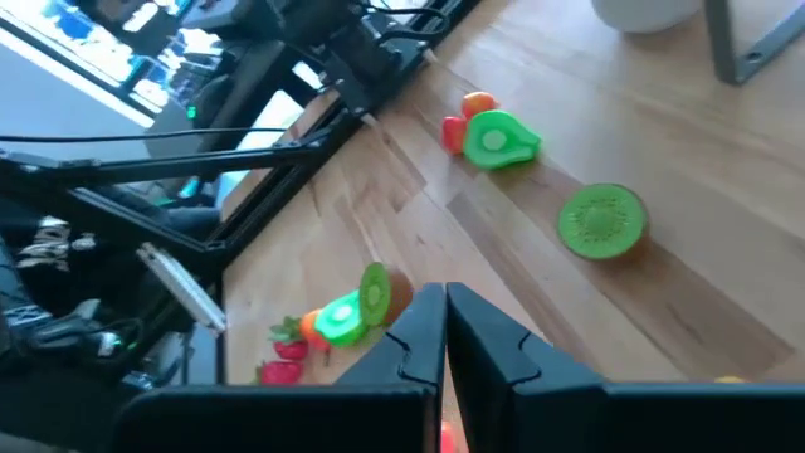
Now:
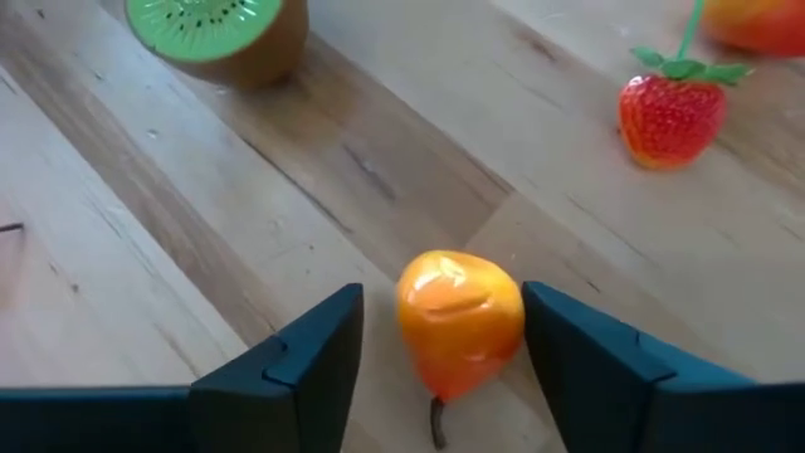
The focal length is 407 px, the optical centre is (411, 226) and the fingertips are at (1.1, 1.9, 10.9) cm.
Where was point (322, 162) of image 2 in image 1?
[651, 312]
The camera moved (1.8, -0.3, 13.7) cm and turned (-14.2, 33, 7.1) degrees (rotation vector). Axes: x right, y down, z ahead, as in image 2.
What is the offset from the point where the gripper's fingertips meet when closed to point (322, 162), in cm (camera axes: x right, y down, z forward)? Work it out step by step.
Match in image 1: (651, 312)
Lens distortion: small
Corrected for the turn = (651, 312) rotated by (14.2, -33, -7.1) degrees = (393, 191)
Parallax in x = 393 − 322 = 71 px
Pixels from centre = 393 − 411 = -18 px
Depth = (focal length × move right − pixels from centre × move ahead) ÷ parallax = (407 × 1.8 − (-18) × 13.7) ÷ 71 = (732.6 − (-246.6)) ÷ 71 = 979.2 ÷ 71 = 13.8 cm
Right of the camera = (x − centre x) × depth ÷ focal length = (322 − 411) × 13.8 ÷ 407 = -3.0 cm
Down from the camera = (y − centre y) × depth ÷ focal length = (162 − 226) × 13.8 ÷ 407 = -2.2 cm
Offset = (right, down, depth) − fingertips = (-3.0, -2.2, 13.8) − (1.1, 1.9, 10.9) = (-4.1, -4.1, 2.9) cm
Between the fingers? no
